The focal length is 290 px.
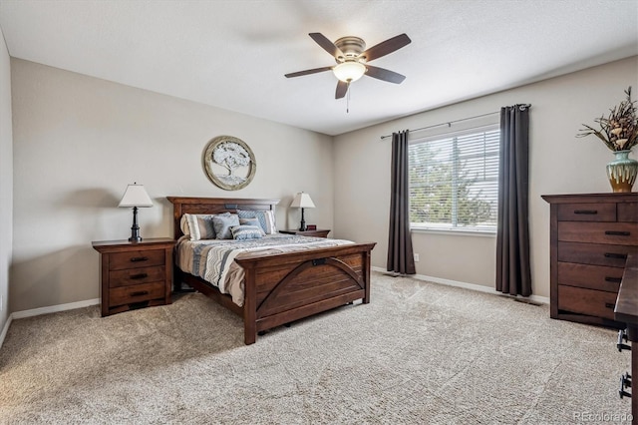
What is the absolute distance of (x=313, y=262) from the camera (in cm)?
285

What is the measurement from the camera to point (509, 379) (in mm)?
1872

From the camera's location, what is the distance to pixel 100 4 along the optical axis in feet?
7.26

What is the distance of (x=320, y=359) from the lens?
2.12m

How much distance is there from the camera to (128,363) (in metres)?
2.06

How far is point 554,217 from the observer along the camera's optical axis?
292cm

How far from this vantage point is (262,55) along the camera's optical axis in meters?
2.90

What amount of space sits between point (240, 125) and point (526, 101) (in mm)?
3924

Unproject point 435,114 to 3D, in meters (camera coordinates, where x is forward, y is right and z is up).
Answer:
(4.44, 1.76, 1.49)

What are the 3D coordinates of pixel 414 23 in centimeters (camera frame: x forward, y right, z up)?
(241, 78, 155)

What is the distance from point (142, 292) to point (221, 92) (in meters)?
2.60

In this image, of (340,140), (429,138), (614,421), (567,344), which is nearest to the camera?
(614,421)

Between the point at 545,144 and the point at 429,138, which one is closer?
the point at 545,144

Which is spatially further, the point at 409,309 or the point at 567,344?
the point at 409,309

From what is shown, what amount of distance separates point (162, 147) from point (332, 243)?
8.60 feet

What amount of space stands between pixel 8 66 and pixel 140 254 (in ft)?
7.11

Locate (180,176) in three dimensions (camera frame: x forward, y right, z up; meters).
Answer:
(4.06, -1.91, 0.50)

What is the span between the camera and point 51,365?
6.67 ft

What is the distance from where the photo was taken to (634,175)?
2.62 metres

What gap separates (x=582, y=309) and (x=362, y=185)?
11.5 feet

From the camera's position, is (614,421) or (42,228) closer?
(614,421)

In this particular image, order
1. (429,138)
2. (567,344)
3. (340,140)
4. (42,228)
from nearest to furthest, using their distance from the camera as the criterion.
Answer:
(567,344) → (42,228) → (429,138) → (340,140)

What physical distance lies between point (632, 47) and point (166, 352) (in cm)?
488
